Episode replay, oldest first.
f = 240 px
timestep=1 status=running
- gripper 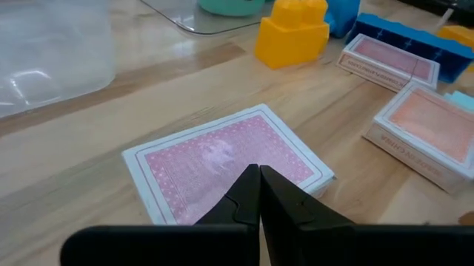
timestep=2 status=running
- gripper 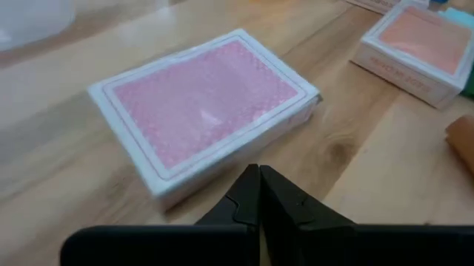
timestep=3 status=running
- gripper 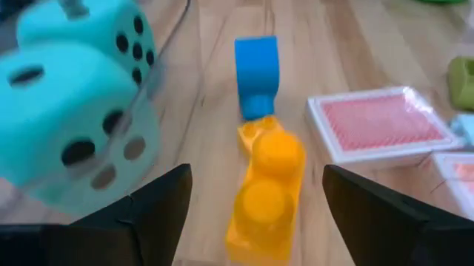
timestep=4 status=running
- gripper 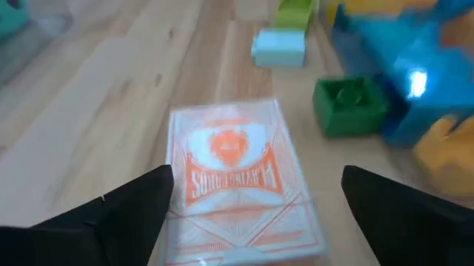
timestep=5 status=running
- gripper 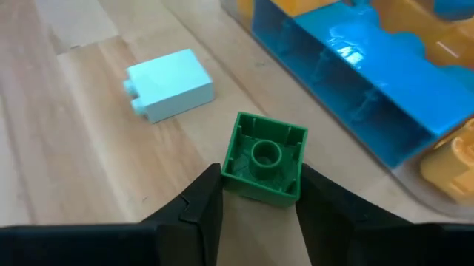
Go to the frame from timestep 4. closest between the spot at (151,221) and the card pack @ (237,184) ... The spot at (151,221)
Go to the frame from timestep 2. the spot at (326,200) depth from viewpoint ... 11 cm
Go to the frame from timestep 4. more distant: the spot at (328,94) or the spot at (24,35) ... The spot at (24,35)
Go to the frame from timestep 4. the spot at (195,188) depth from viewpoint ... 11 cm
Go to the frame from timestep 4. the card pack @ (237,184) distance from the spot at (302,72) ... 12 cm
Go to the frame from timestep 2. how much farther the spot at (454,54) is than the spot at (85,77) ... 2 cm
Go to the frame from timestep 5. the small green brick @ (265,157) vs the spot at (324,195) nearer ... The spot at (324,195)
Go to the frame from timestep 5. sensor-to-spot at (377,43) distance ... 12 cm
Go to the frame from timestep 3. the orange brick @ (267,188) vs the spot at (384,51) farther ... The spot at (384,51)
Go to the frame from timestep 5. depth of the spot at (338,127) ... 14 cm
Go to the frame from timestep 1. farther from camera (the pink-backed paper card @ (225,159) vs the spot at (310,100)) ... The spot at (310,100)
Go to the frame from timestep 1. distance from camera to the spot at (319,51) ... 26 cm
